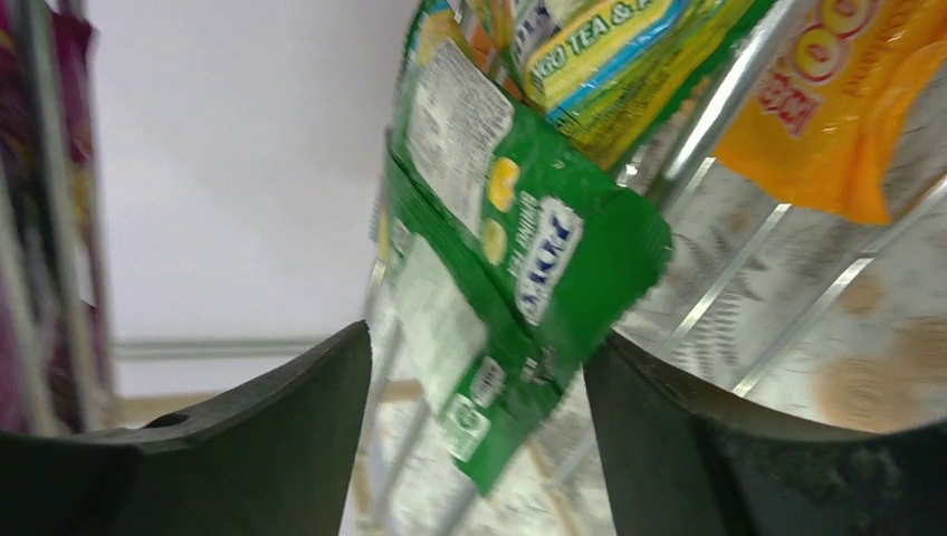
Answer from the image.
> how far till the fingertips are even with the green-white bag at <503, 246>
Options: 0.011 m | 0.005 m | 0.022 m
0.022 m
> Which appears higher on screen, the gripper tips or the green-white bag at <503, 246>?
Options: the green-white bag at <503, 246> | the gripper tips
the green-white bag at <503, 246>
